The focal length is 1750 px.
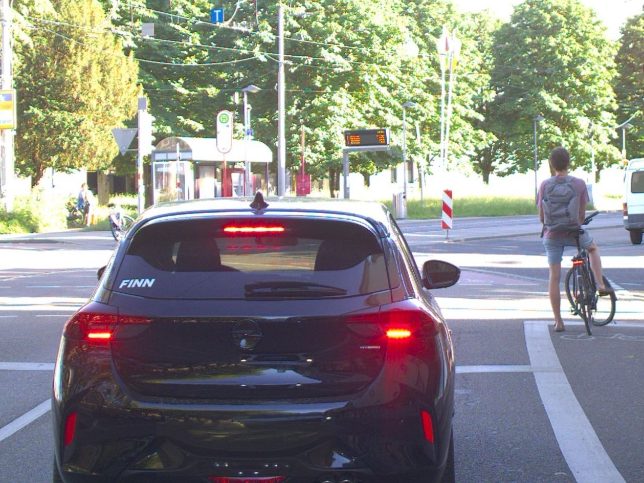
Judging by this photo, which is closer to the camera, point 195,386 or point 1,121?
point 195,386

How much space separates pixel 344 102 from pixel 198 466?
68.9 meters

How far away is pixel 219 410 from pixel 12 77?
60.0 metres

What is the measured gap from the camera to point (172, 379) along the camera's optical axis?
23.0 feet

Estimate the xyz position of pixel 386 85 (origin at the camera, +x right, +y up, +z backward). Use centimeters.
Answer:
(288, 685, -7740)

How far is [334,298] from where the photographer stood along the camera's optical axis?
706 centimetres

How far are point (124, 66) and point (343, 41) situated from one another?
536 inches

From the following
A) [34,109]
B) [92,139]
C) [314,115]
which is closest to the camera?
[34,109]

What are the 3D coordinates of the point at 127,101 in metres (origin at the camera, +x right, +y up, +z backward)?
(-7.11, 5.10, -64.31)

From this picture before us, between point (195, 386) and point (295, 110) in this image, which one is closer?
point (195, 386)

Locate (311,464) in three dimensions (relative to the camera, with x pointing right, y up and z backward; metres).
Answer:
(-0.04, -0.87, -6.88)

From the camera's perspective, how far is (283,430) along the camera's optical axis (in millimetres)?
6914

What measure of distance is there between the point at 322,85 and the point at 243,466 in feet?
228

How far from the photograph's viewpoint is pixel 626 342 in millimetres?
16812

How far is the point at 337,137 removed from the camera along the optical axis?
76.8m

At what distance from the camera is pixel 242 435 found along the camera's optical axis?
688 cm

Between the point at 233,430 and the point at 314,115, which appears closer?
the point at 233,430

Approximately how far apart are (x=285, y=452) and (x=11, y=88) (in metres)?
60.6

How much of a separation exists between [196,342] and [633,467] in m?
3.39

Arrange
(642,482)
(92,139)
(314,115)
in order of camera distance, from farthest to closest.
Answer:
(314,115)
(92,139)
(642,482)

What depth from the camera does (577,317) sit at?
17.9 meters

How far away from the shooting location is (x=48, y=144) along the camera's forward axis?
211 feet

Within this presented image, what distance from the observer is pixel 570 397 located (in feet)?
41.0
